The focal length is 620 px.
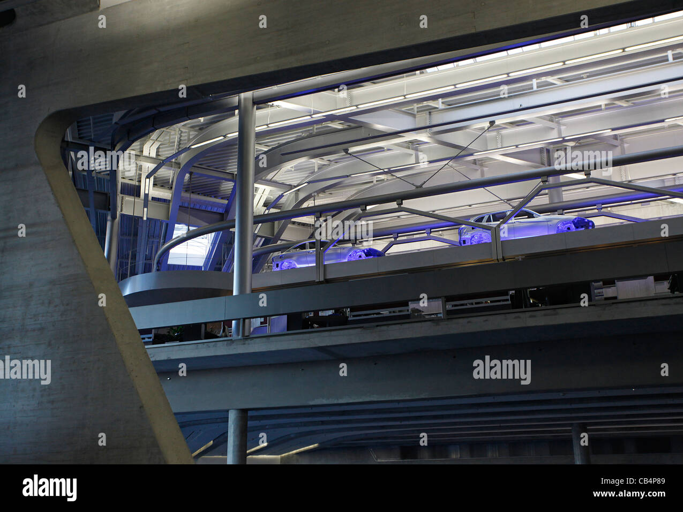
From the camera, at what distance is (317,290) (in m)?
12.5

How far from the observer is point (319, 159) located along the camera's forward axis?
25.9 metres

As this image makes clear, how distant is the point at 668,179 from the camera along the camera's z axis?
90.5ft

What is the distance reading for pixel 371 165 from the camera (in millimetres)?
24183

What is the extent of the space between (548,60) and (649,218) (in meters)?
15.7

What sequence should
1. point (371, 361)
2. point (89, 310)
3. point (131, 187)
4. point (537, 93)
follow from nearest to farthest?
1. point (89, 310)
2. point (371, 361)
3. point (537, 93)
4. point (131, 187)

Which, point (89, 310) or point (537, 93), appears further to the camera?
point (537, 93)

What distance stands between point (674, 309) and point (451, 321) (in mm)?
3563

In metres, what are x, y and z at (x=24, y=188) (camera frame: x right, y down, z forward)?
(-3.80, -0.81, 7.51)

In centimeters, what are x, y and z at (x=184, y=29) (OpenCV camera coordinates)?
(-187, -268, 741)

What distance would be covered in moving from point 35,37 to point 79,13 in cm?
67

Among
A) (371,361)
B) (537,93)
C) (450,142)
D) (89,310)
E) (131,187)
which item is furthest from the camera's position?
(131,187)

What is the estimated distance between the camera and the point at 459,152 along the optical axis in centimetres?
2291

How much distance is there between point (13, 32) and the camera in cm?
816

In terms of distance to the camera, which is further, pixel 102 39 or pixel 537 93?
pixel 537 93

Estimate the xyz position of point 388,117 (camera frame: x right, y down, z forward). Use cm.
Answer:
(150, -445, 2009)

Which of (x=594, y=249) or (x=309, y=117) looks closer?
(x=594, y=249)

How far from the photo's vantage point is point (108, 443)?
6431 millimetres

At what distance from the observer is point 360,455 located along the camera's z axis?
23.9 meters

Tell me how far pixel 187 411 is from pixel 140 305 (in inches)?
288

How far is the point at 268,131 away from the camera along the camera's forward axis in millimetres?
20932

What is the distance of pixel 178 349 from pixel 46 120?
672 centimetres

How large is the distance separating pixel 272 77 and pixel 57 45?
298 centimetres
